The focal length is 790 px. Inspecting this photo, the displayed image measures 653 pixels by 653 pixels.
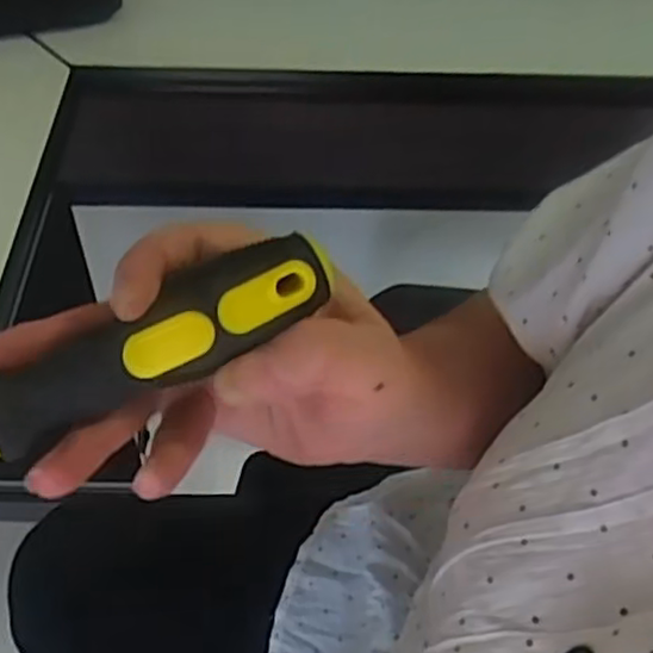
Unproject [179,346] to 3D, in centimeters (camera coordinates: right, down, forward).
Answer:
(-3.9, 0.5, 20.8)

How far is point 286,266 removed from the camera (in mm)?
217

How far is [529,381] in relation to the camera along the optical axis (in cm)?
34.0

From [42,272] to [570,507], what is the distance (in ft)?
1.566

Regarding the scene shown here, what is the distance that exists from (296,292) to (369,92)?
12.69 inches

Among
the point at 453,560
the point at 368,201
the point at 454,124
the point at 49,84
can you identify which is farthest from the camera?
the point at 368,201

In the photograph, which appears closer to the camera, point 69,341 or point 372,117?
point 69,341

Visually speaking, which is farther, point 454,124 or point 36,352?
point 454,124

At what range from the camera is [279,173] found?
0.590 metres

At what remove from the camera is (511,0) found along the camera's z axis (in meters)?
0.580

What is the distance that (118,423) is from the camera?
0.714 feet

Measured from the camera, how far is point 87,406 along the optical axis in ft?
0.685

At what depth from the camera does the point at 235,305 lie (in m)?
0.211

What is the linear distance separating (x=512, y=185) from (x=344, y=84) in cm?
17.6

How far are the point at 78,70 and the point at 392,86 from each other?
0.200 m

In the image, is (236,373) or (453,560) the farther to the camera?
(453,560)

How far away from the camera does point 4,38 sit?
497 mm

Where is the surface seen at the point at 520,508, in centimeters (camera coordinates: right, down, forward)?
(6.6, 6.2, 27.5)

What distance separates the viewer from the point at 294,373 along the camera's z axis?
0.216m

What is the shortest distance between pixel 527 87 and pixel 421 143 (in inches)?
3.34

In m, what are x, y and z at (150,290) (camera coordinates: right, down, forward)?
(-0.047, -0.010, 0.208)

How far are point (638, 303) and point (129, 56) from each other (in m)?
0.358

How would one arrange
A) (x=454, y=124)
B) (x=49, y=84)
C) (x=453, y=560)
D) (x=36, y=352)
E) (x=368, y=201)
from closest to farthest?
(x=36, y=352), (x=453, y=560), (x=49, y=84), (x=454, y=124), (x=368, y=201)
